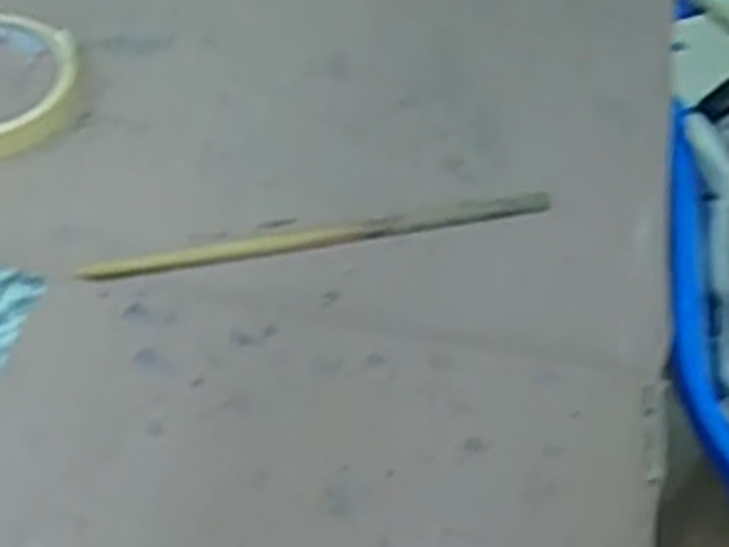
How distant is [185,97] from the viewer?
529mm

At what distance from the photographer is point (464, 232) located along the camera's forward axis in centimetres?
47.9

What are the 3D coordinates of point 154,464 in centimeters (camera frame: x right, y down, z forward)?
(-7.1, 6.4, 38.1)

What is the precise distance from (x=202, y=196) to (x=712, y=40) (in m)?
0.334

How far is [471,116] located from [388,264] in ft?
0.354

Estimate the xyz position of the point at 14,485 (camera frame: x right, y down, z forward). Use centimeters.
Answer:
(-11.6, 7.0, 37.6)

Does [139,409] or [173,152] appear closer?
[139,409]

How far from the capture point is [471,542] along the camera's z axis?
36.4 cm

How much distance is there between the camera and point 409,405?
15.70 inches

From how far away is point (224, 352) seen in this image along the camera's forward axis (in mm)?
412

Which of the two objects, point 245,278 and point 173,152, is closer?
point 245,278

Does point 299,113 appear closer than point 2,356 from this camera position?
No

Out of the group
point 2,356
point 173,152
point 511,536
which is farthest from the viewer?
point 173,152

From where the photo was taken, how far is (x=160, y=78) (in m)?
0.541

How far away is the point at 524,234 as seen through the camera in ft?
1.577

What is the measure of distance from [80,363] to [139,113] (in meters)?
0.162

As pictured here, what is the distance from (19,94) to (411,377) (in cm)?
25.9

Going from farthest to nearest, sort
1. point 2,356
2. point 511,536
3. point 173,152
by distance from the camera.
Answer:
1. point 173,152
2. point 2,356
3. point 511,536

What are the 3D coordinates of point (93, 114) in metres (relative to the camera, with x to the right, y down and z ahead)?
(-0.128, -0.075, 0.535)

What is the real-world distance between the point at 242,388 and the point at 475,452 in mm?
85

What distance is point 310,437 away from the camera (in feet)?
1.275

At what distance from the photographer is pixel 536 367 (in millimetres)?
414

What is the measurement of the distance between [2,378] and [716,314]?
408 mm
